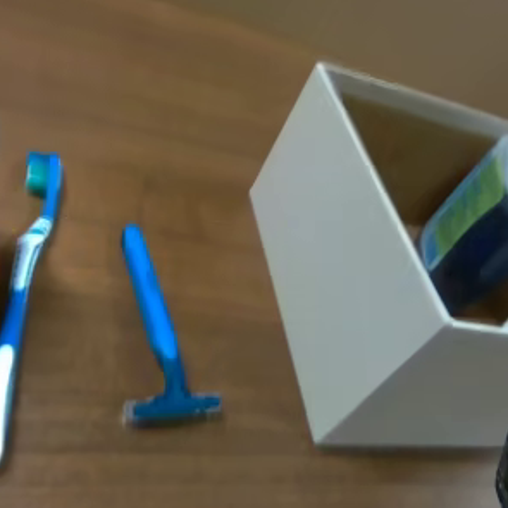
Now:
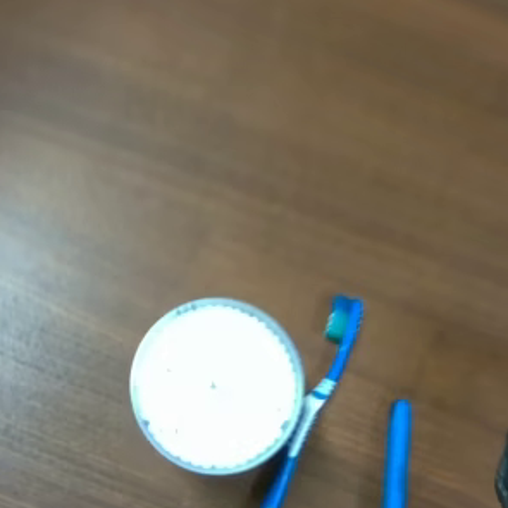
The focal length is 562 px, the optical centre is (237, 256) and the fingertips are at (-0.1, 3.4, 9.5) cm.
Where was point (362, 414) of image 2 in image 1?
[92, 252]
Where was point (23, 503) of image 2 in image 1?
out of view
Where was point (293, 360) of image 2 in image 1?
out of view
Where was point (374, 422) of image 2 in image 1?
[108, 257]
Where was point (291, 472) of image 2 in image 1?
[24, 309]
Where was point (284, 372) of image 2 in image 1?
out of view
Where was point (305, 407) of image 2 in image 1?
[23, 244]
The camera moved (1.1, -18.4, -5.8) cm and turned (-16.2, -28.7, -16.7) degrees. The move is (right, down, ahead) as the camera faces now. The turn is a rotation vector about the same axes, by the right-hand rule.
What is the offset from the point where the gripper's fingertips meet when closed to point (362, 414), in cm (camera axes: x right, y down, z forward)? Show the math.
Same point in image 1: (92, 252)
Lens distortion: small
Without the rotation = (92, 252) rotated by (16.2, 28.7, 16.7) degrees = (410, 86)
Parallax in y = 86 − 414 = -328 px
Pixels from centre = 86 − 256 = -170 px
Depth = (focal length × move down − pixels from centre × move ahead) / parallax = (562 × (-18.4) − (-170) × (-5.8)) / (-328) = (-10340.8 − 986) / (-328) = -11326.8 / (-328) = 34.5 cm
Right of the camera = (x − centre x) × depth / focal length = (362 − 237) × 34.5 / 562 = 7.7 cm
Down from the camera = (y − centre y) × depth / focal length = (414 − 256) × 34.5 / 562 = 9.7 cm
Offset = (right, down, depth) − fingertips = (7.7, 9.7, 34.5) − (-0.1, 3.4, 9.5) = (7.8, 6.3, 25.0) cm
Is that point where the fingertips would close? no
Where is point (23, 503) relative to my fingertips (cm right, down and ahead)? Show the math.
Same point in image 1: out of view, so can't triangulate
Depth ≈ 30.6 cm
Right of the camera ≈ -11.8 cm
Down from the camera ≈ 13.6 cm
Offset = (right, down, depth) − fingertips = (-11.8, 13.6, 30.6) − (-0.1, 3.4, 9.5) = (-11.7, 10.2, 21.1) cm
Is that point where the fingertips would close? no
